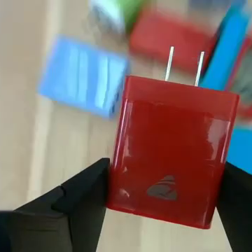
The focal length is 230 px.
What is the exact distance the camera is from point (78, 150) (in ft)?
0.646

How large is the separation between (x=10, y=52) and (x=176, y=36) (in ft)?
0.491

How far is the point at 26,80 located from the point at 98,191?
160 millimetres

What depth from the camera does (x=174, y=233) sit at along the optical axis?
18.3 cm

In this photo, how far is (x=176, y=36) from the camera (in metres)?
0.185

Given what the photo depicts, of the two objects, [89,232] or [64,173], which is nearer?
[89,232]

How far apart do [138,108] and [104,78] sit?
91 millimetres

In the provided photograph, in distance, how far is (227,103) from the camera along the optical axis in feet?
0.280

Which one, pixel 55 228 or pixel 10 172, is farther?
pixel 10 172

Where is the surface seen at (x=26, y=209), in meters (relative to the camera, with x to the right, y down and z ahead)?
(-0.026, 0.022, 0.060)

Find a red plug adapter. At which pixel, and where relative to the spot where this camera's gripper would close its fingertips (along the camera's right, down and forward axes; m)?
[171, 150], offset (0.002, -0.011, -0.020)

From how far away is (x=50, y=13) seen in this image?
212 mm

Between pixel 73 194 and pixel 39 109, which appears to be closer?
pixel 73 194

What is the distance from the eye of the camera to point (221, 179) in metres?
0.087

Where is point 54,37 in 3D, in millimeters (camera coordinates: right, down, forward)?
(-65, -80, 209)

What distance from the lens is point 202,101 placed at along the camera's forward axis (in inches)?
3.40

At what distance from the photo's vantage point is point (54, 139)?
20.0 cm

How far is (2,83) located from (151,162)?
7.00 inches
